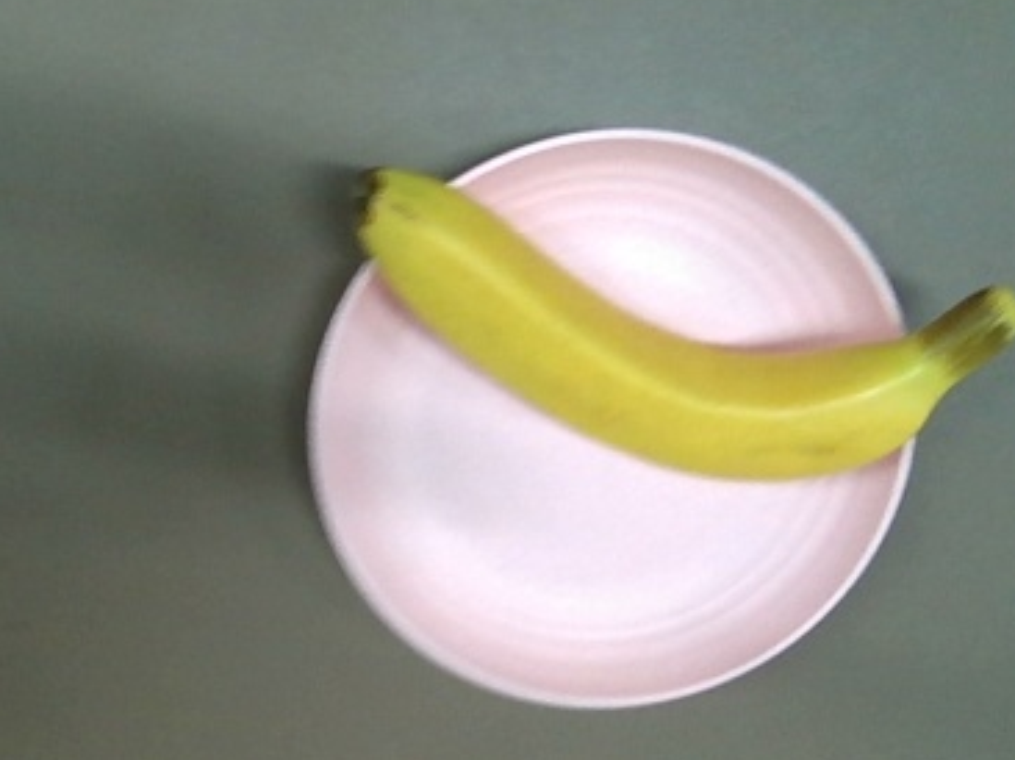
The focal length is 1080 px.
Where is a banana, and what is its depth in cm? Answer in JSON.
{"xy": [689, 403], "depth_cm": 33.1}
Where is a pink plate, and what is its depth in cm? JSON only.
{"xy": [564, 570], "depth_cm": 38.2}
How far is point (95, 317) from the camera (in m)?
0.381
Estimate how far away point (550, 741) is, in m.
0.412
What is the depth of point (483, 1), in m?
0.345
